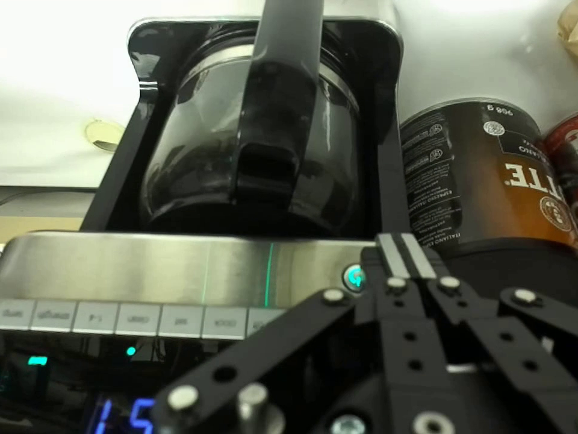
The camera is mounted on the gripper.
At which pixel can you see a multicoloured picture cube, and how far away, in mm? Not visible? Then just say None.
None

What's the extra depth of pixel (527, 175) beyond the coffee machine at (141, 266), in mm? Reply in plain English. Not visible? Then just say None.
Depth-wise, pixel (527, 175) exceeds the coffee machine at (141, 266) by 148 millimeters.

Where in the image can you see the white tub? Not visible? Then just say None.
None

